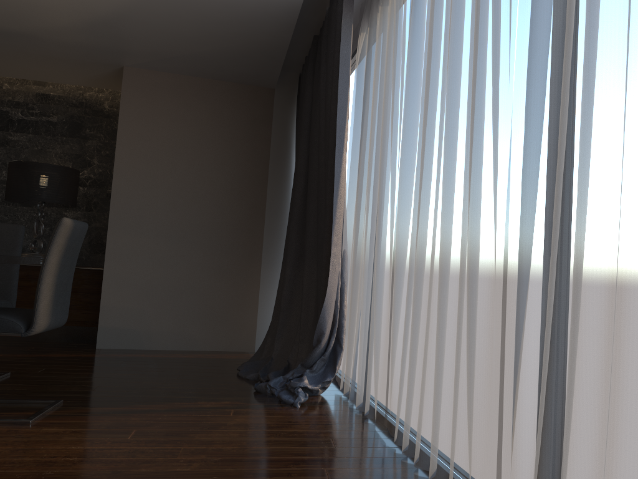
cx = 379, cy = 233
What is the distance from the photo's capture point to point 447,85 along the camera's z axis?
2.17 meters

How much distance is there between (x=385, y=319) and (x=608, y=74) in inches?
71.5

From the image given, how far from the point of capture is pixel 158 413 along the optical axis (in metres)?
2.83

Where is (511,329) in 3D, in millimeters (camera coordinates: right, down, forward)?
(405, 290, 1675)

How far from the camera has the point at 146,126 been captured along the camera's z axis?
4933 mm

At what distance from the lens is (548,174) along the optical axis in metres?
1.55

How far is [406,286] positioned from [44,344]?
12.5 feet

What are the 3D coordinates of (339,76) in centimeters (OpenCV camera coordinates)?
(-24, -97, 338)

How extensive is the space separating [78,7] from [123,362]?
258 centimetres

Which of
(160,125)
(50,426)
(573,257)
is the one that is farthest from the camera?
(160,125)

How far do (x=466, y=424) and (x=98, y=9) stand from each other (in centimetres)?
370

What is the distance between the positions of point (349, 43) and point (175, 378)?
2.50m

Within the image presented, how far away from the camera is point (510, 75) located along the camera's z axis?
1.77 m

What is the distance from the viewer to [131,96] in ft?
16.1

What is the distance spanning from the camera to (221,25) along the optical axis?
396 centimetres

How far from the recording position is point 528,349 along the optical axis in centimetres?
154

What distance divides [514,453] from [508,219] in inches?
27.0

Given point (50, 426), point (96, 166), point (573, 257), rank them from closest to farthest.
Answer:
point (573, 257), point (50, 426), point (96, 166)

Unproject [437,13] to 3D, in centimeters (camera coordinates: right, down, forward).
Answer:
(26, -97, 241)

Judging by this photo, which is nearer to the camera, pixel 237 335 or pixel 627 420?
pixel 627 420

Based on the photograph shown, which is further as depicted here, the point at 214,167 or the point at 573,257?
the point at 214,167

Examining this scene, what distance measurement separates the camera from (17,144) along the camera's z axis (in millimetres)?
5571

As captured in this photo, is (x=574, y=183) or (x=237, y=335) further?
(x=237, y=335)
